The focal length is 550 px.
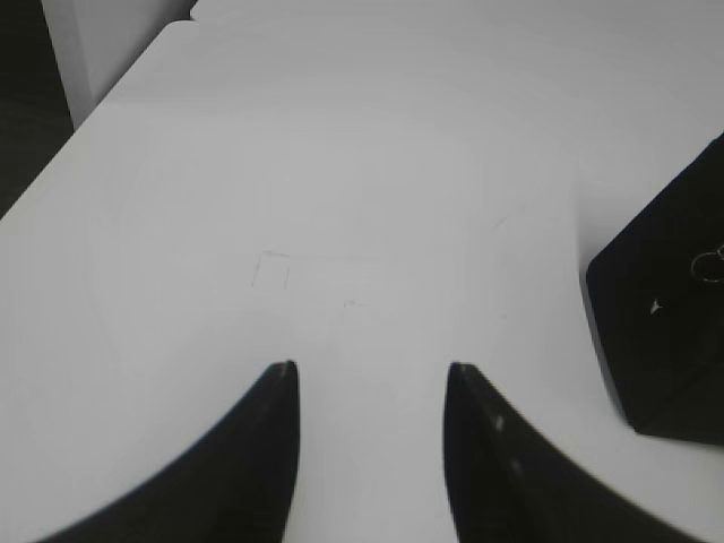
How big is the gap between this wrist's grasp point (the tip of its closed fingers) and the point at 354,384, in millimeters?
253

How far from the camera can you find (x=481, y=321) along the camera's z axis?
0.414 m

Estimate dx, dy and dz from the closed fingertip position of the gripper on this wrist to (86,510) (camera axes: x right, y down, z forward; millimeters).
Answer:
(-148, 101, 174)

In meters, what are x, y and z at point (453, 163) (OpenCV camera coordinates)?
(0.084, -0.089, 0.534)

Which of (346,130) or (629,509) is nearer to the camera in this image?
(629,509)

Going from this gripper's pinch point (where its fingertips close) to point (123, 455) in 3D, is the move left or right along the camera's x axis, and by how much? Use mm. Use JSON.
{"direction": "left", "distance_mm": 138}

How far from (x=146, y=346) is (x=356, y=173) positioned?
0.783 feet

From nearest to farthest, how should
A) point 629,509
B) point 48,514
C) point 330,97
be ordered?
point 629,509 < point 48,514 < point 330,97

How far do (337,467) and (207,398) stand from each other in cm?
9.1

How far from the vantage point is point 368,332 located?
39.3cm

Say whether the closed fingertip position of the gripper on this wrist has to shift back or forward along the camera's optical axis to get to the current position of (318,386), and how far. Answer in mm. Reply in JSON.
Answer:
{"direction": "forward", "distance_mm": 239}

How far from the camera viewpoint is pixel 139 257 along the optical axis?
1.356ft

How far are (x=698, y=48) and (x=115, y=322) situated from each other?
31.79 inches

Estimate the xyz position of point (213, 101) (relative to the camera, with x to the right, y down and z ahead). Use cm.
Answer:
(-15.2, -15.5, 55.7)

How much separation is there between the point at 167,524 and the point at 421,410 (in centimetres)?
31.1

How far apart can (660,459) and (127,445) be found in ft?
1.071

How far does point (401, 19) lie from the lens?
72.1 cm

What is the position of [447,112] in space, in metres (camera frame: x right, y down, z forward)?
(0.087, -0.152, 0.590)

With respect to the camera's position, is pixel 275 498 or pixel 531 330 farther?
pixel 531 330

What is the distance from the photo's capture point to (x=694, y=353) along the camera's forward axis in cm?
31.6

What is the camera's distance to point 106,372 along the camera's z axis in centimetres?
34.9

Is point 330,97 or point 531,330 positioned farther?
point 330,97

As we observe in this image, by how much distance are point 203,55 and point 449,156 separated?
0.972 ft

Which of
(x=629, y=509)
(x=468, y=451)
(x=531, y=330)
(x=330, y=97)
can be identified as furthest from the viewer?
(x=330, y=97)

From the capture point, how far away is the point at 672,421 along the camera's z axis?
350 mm

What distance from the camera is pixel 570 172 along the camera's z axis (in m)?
0.547

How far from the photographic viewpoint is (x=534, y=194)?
520 mm
